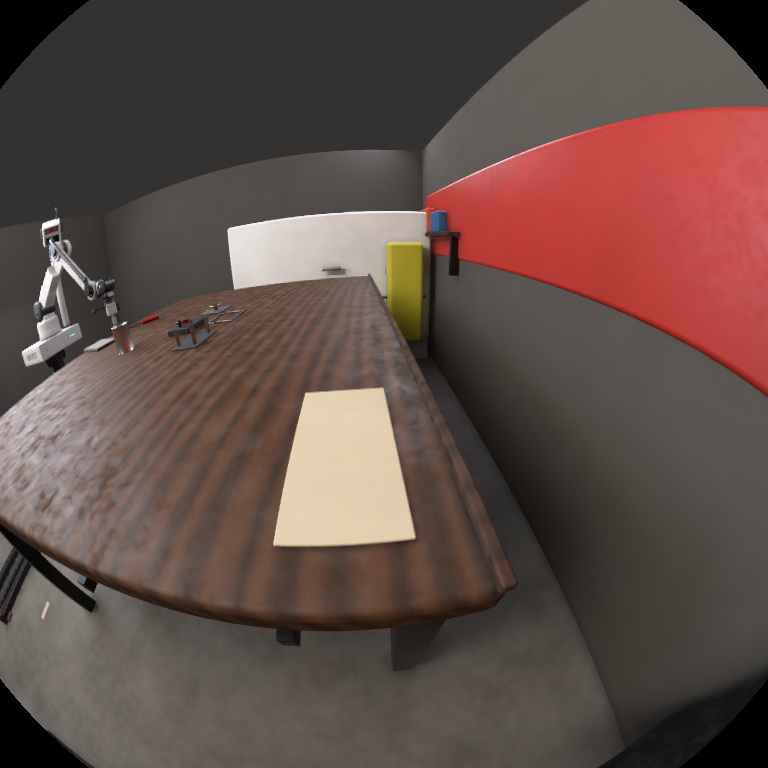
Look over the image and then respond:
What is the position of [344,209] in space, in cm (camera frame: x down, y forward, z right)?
(-154.6, 225.4, -35.0)

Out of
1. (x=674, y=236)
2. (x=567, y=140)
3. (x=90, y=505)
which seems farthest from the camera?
(x=567, y=140)

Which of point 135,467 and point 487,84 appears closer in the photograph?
point 135,467

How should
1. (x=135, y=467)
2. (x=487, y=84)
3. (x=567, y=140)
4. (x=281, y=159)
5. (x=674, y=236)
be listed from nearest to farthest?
(x=135, y=467) < (x=674, y=236) < (x=567, y=140) < (x=487, y=84) < (x=281, y=159)

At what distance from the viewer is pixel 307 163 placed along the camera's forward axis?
2.002m

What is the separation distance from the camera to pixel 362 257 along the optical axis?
208.3 cm

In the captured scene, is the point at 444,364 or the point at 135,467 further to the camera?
the point at 444,364

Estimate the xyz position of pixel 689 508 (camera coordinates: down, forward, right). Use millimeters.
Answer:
(262, 327, 643)

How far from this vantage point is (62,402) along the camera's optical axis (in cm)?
44.0

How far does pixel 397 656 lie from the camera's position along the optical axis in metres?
0.397

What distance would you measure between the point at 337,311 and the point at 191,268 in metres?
2.360

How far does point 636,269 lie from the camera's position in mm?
461

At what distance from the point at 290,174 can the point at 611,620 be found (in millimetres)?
3343

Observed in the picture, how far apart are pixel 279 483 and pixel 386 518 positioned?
0.126m

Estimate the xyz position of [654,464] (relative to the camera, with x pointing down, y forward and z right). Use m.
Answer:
(0.187, 0.452, 0.628)

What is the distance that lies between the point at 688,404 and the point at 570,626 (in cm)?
81.0

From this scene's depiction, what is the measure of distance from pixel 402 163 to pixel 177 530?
2852 mm

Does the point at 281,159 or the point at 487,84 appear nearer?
the point at 487,84

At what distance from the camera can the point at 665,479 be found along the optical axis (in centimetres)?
41.2

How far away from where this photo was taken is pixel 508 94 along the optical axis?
69.7 centimetres

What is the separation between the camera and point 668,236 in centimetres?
34.2

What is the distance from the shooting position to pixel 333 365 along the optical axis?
1.868 feet

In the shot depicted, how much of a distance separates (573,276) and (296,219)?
192.9 centimetres
